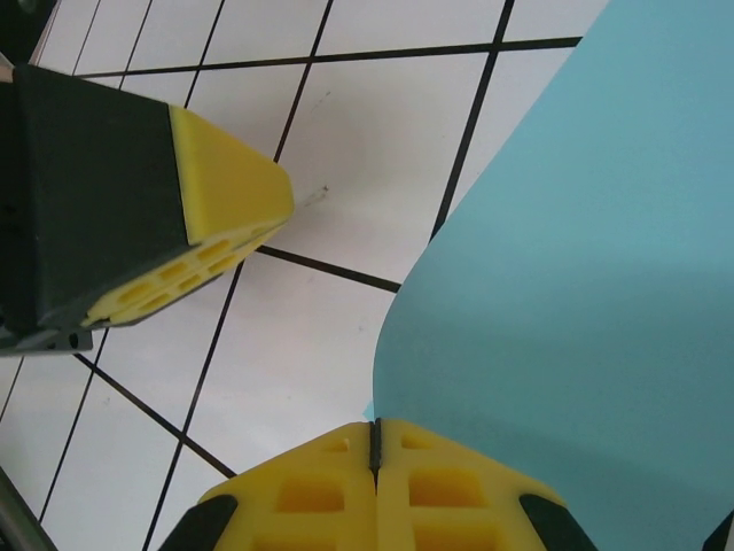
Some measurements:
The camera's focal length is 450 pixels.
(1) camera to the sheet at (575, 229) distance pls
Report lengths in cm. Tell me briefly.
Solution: Looks like 14.1 cm.
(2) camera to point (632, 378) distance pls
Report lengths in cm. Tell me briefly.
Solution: Looks like 12.2 cm.
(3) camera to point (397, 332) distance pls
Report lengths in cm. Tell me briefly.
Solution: Looks like 16.7 cm.
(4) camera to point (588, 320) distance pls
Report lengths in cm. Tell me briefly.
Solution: Looks like 13.2 cm.
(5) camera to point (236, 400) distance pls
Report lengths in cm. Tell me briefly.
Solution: Looks like 20.8 cm.
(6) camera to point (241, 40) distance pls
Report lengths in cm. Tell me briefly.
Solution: Looks like 27.0 cm.
